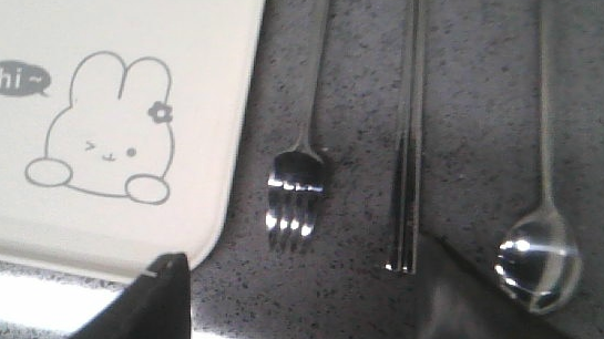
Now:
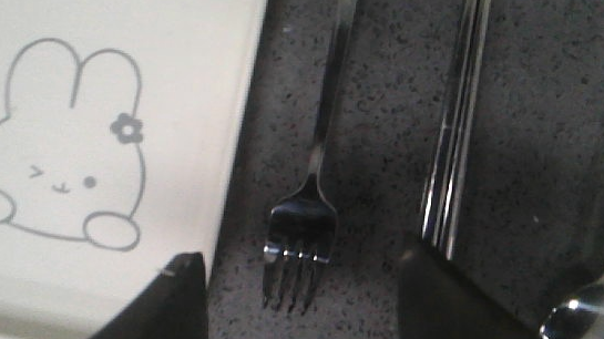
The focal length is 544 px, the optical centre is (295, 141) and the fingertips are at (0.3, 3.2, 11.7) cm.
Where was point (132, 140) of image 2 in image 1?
[164, 120]
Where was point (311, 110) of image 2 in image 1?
[300, 96]
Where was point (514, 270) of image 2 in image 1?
[473, 215]
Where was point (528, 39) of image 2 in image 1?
[457, 42]
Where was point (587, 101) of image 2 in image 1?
[509, 83]
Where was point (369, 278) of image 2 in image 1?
[355, 224]
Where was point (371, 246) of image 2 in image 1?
[355, 199]
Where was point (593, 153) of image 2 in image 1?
[521, 121]
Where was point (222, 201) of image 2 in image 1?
[232, 166]
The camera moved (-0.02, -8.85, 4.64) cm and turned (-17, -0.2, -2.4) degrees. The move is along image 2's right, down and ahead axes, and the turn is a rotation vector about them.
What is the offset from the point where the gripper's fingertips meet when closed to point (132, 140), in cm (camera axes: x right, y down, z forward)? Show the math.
Same point in image 1: (164, 120)
Lens distortion: small
With the camera's turn undone = (164, 120) rotated by (17, 0.2, 2.4) degrees = (163, -54)
Parallax in y = -54 − 140 = -194 px
Pixels from centre = -54 − 141 = -195 px
Depth = (focal length × move down − pixels from centre × move ahead) ÷ parallax = (544 × (-8.85) − (-195) × 4.64) ÷ (-194) = (-4814.4 − (-904.8)) ÷ (-194) = -3909.6 ÷ (-194) = 20.2 cm
Right of the camera = (x − centre x) × depth ÷ focal length = (132 − 295) × 20.2 ÷ 544 = -6.1 cm
Down from the camera = (y − centre y) × depth ÷ focal length = (140 − 141) × 20.2 ÷ 544 = 0.0 cm
Offset = (right, down, depth) − fingertips = (-6.1, 0.0, 20.2) − (0.3, 3.2, 11.7) = (-6.4, -3.2, 8.5) cm
Is that point where the fingertips would close? no
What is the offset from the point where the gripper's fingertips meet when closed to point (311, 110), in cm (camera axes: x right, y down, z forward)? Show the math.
Same point in image 1: (300, 96)
Lens distortion: small
With the camera's turn undone = (300, 96) rotated by (17, 0.2, 2.4) degrees = (308, -75)
Parallax in y = -75 − 110 = -185 px
Pixels from centre = -75 − 141 = -216 px
Depth = (focal length × move down − pixels from centre × move ahead) ÷ parallax = (544 × (-8.85) − (-216) × 4.64) ÷ (-185) = (-4814.4 − (-1002.24)) ÷ (-185) = -3812.16 ÷ (-185) = 20.6 cm
Right of the camera = (x − centre x) × depth ÷ focal length = (311 − 295) × 20.6 ÷ 544 = 0.6 cm
Down from the camera = (y − centre y) × depth ÷ focal length = (110 − 141) × 20.6 ÷ 544 = -1.2 cm
Offset = (right, down, depth) − fingertips = (0.6, -1.2, 20.6) − (0.3, 3.2, 11.7) = (0.3, -4.4, 8.9) cm
Is that point where the fingertips would close? no
